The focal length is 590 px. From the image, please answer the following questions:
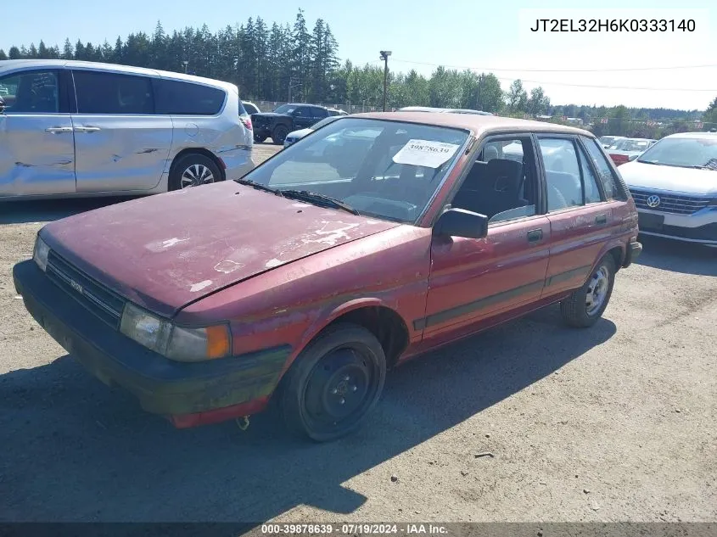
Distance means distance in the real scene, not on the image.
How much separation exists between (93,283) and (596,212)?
12.0ft

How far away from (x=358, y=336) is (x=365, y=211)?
789 mm

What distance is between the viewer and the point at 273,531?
246 centimetres

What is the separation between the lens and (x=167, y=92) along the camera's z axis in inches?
307

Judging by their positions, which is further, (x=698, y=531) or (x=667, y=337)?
(x=667, y=337)

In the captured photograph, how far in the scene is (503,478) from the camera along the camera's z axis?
9.78ft

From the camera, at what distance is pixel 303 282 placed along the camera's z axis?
8.90 feet

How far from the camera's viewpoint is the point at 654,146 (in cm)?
984

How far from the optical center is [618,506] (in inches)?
112

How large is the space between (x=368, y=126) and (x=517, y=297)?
1588mm

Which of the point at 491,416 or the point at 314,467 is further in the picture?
the point at 491,416

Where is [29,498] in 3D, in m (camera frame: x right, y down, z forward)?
(-1.40, 0.98, 2.52)

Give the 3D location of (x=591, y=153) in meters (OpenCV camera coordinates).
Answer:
(1.93, -0.95, 4.92)

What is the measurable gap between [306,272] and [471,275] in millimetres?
1227

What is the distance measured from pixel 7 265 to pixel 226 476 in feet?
12.1

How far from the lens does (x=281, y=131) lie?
2445cm

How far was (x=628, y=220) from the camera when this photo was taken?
509 centimetres

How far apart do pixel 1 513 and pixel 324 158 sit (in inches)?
113

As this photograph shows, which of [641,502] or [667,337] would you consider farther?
[667,337]

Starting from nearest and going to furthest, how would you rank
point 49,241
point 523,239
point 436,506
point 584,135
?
point 436,506 → point 49,241 → point 523,239 → point 584,135

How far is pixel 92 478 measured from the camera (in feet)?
8.77

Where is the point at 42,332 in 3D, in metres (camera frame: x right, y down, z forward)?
(-2.16, 0.44, 4.07)

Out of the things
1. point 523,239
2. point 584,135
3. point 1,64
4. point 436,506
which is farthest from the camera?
point 1,64
